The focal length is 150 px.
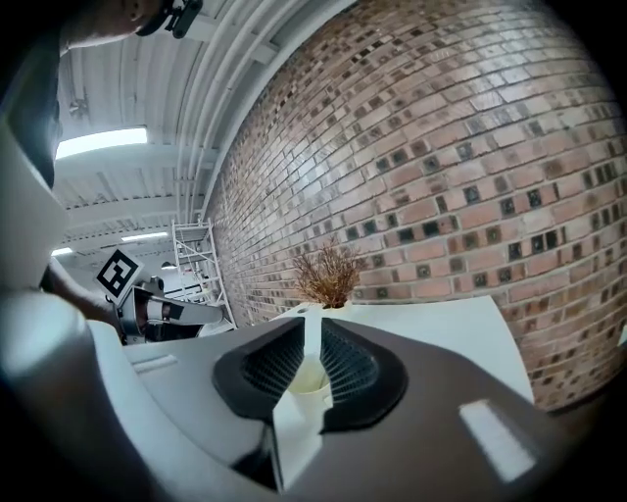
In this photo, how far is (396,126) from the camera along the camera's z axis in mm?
368

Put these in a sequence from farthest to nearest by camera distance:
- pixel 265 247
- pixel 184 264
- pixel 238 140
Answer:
1. pixel 184 264
2. pixel 238 140
3. pixel 265 247

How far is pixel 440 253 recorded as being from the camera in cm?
36.0

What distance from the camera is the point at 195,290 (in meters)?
2.623

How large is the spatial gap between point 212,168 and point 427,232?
2.662 m

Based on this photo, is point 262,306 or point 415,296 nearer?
point 415,296

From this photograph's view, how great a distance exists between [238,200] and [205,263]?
7.844 ft

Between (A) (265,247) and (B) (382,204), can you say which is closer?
(B) (382,204)

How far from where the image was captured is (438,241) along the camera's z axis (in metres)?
0.360

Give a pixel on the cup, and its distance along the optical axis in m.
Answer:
(312,377), 0.259 m

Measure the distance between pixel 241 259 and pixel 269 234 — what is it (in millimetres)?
634

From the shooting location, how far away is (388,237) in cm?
46.3

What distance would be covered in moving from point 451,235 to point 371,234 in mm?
252

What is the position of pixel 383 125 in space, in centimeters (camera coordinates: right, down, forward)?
(23.3, -41.3, 39.4)

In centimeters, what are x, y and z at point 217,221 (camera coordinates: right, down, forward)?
(-136.4, -37.1, 185.7)

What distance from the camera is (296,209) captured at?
2.434ft

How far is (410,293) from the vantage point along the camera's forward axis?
0.432 metres

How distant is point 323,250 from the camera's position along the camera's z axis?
65.5 cm
